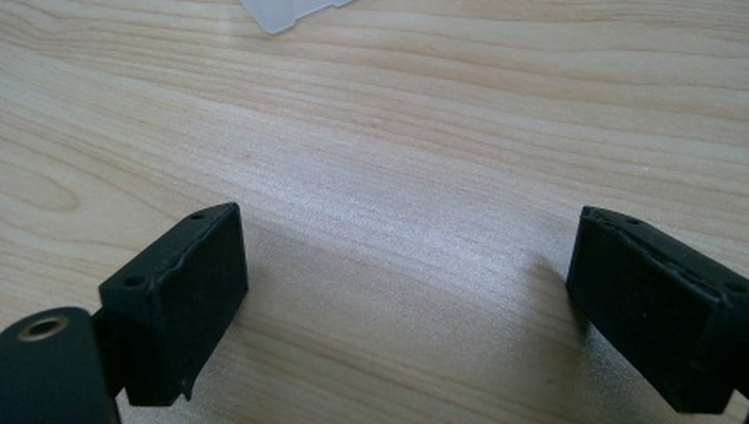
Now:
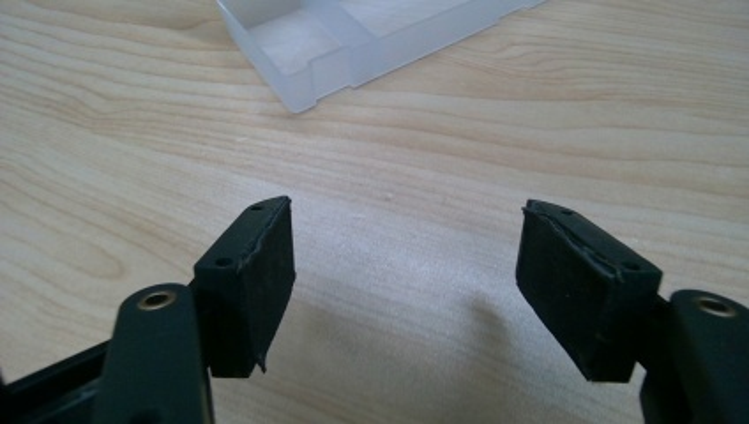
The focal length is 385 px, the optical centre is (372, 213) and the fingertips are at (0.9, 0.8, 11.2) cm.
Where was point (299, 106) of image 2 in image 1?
[276, 27]
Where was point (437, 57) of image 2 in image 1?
out of view
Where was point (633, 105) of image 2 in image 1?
[647, 26]
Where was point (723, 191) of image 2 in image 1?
[742, 117]
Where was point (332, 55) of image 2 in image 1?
out of view
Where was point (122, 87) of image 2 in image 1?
[73, 5]
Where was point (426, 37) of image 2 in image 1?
out of view
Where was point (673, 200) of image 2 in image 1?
[688, 126]
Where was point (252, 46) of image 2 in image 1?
out of view
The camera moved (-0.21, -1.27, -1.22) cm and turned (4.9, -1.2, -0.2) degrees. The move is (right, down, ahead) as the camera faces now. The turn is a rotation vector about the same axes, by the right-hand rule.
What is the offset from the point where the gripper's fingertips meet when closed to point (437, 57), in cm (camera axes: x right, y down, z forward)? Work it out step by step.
In image 1: out of view, so can't triangulate
Depth by eye: about 17.9 cm
Right of the camera = (x - centre x) * depth / focal length = (437 - 372) * 17.9 / 385 = 3.0 cm
Down from the camera = (y - centre y) * depth / focal length = (57 - 213) * 17.9 / 385 = -7.3 cm
From the fingertips = (right, down, depth) - fingertips = (3.0, -7.3, 17.9) - (0.9, 0.8, 11.2) = (2.1, -8.1, 6.7) cm
Is that point where the fingertips would close? no
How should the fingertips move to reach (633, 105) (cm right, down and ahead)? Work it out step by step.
In image 1: (647, 26)
Lens distortion: small
Without the rotation = (647, 26) rotated by (-4.9, 1.2, 0.2) degrees = (649, 64)
Parallax in y = 64 - 105 = -41 px
Pixels from centre = 64 - 213 = -149 px
Depth = (focal length * move down - pixels from centre * move ahead) / parallax = (385 * (-1.27) - (-149) * (-1.22)) / (-41) = (-488.95 - 181.78) / (-41) = -670.73 / (-41) = 16.4 cm
Right of the camera = (x - centre x) * depth / focal length = (633 - 372) * 16.4 / 385 = 11.1 cm
Down from the camera = (y - centre y) * depth / focal length = (105 - 213) * 16.4 / 385 = -4.6 cm
From the fingertips = (right, down, depth) - fingertips = (11.1, -4.6, 16.4) - (0.9, 0.8, 11.2) = (10.2, -5.4, 5.2) cm
Is that point where the fingertips would close? no
